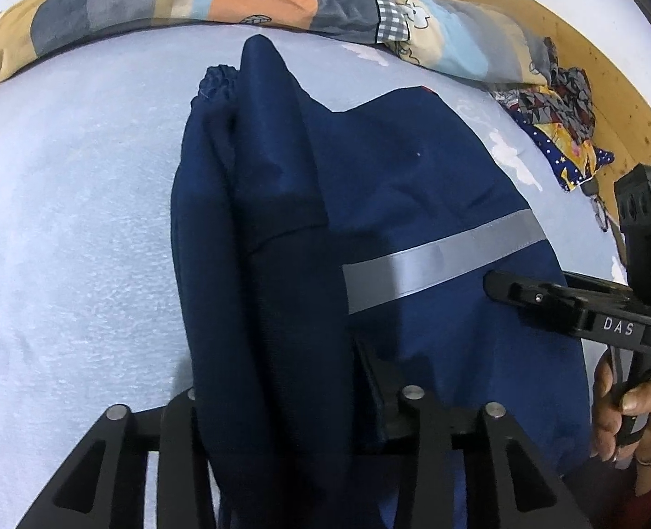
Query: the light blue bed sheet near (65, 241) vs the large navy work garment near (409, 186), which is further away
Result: large navy work garment
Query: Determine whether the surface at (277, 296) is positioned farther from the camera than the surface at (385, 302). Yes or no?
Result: no
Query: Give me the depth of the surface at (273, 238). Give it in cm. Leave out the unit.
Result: 8.6
